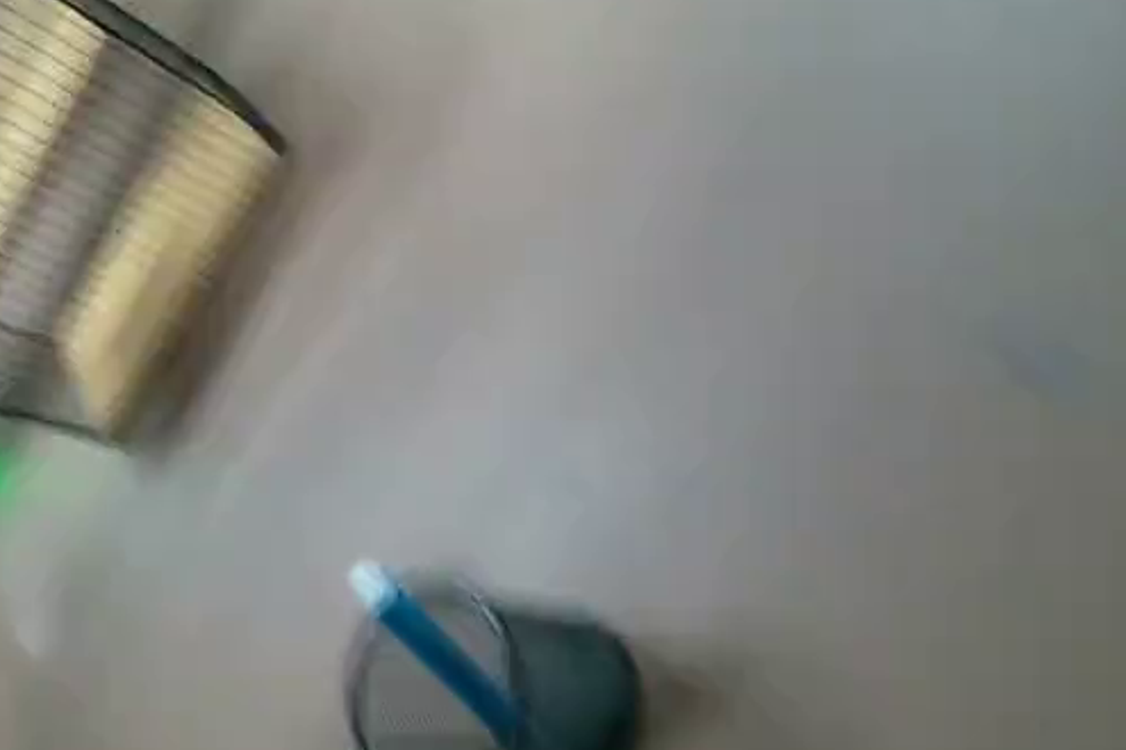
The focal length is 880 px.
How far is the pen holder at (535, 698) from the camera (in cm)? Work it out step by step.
Actual size ~ 12.7 cm
Opposite edges: (349, 690), (638, 690)
Apparent size = 638 - 349 = 289 px
Depth = focal length * actual size / apparent size = 880 * 12.7 / 289 = 38.7 cm
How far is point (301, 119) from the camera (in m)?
0.644
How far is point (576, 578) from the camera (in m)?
0.420
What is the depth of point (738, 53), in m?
0.417
